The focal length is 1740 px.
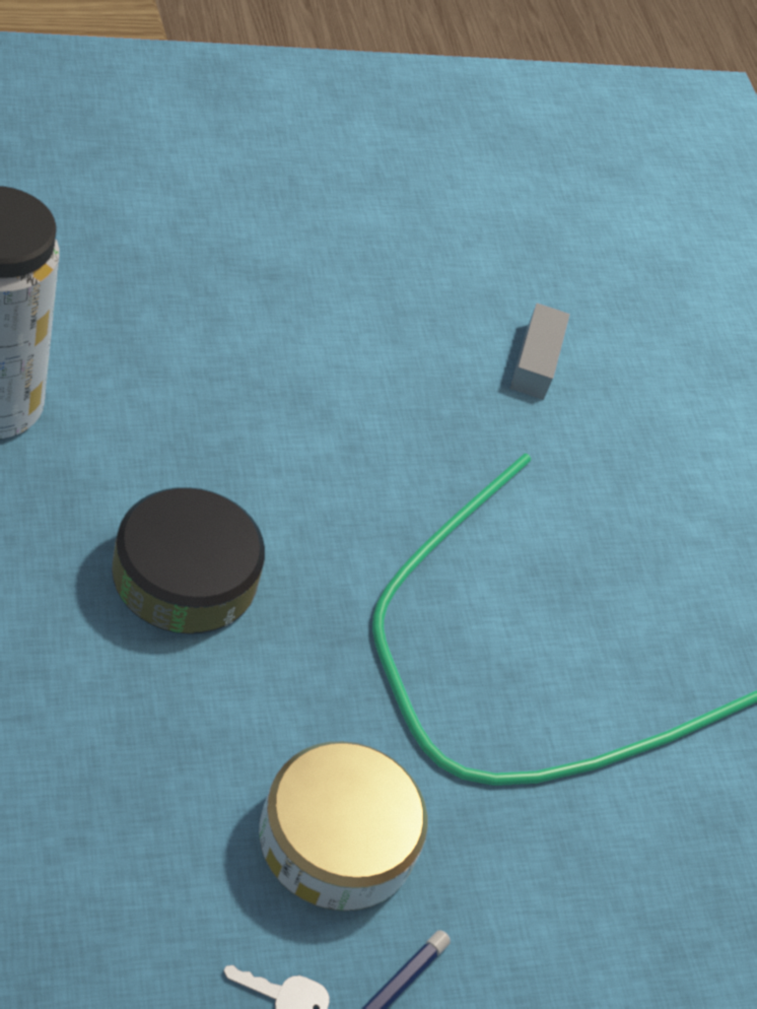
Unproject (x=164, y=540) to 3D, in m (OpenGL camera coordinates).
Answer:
(-0.121, -0.020, -0.982)

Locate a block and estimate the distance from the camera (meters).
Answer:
(540, 351), 1.163 meters

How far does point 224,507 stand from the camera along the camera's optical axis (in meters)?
1.005

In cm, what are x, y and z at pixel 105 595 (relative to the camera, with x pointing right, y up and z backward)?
(-15.6, -5.2, -99.2)

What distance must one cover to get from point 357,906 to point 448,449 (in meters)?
0.334

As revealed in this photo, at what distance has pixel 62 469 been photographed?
104.2 centimetres

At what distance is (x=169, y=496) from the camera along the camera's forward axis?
3.288ft

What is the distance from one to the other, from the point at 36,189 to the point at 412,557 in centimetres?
38.0

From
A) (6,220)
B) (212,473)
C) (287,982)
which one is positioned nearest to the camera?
(287,982)

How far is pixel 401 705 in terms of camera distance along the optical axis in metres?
0.983

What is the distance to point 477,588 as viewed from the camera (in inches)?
41.48

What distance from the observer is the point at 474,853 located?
940 mm

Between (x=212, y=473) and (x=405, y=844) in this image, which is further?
(x=212, y=473)

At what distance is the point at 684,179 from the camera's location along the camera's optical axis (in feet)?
4.425

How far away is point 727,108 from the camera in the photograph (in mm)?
1420

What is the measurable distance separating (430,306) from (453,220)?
0.313ft

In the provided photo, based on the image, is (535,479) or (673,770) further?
(535,479)

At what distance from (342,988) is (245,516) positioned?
27.6 cm
